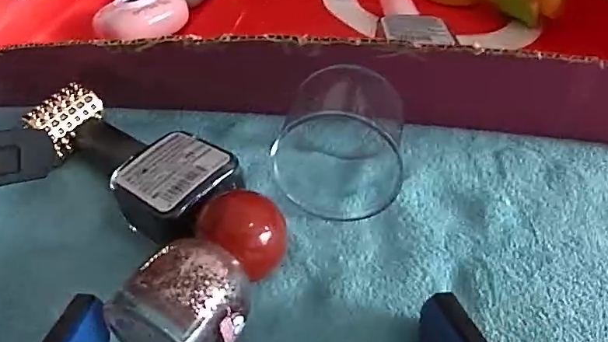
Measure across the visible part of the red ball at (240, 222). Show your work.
Real size ≈ 2.5 cm
Edge pixels: (211, 199), (282, 256)
Size in the image = √((282 - 211)² + (256 - 199)²) = 91 px
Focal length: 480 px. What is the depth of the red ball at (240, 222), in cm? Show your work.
Distance from the camera = focal length · real size / size in the image = 480 · 2.5 / 91 = 13.2 cm
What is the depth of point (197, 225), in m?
0.134
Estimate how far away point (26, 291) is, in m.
0.139
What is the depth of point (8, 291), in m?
0.140
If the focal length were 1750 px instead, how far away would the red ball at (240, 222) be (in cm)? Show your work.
Distance from the camera = focal length · real size / size in the image = 1750 · 2.5 / 91 = 48.1 cm
